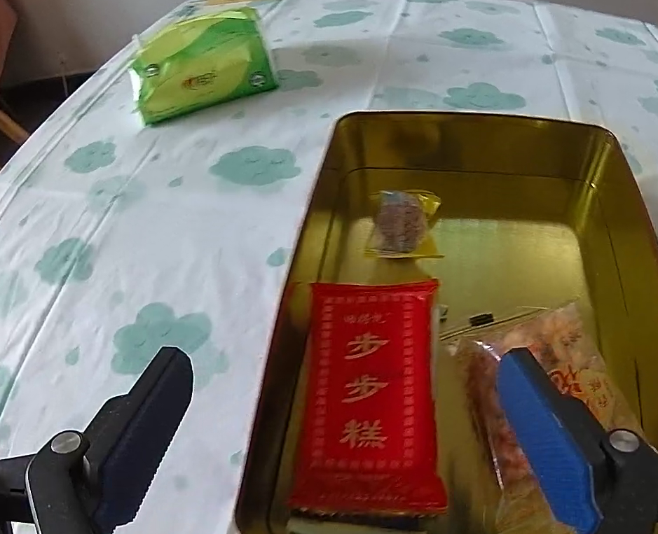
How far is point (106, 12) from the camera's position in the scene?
4.440 feet

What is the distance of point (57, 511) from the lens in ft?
0.18

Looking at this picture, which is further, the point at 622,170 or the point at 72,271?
the point at 72,271

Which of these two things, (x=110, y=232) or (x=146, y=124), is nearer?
(x=110, y=232)

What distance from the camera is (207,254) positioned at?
10.58 inches

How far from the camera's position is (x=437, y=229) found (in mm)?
252

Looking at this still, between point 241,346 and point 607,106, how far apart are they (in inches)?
13.70

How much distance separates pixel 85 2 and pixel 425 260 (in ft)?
6.10

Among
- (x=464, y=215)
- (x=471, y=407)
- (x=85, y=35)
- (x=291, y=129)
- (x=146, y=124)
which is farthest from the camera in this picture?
(x=85, y=35)

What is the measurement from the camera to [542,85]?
32.6 centimetres

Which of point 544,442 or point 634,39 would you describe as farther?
point 634,39

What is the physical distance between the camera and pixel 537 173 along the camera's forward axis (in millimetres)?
260

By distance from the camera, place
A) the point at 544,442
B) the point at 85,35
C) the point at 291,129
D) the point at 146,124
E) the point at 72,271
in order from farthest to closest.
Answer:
1. the point at 85,35
2. the point at 146,124
3. the point at 291,129
4. the point at 72,271
5. the point at 544,442

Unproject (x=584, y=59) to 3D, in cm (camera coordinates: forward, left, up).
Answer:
(34.6, -25.9, 20.7)

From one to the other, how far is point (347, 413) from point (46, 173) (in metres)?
0.38

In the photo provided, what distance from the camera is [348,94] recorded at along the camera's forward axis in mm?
349

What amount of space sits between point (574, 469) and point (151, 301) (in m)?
0.25

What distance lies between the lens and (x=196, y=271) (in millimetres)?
263

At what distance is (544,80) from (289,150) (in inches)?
9.40

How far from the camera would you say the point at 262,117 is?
0.35 metres

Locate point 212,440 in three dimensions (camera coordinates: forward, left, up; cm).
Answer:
(19.9, 5.8, -8.7)

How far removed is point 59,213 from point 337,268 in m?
0.26

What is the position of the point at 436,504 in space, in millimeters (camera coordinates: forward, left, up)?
(146, -40, -93)
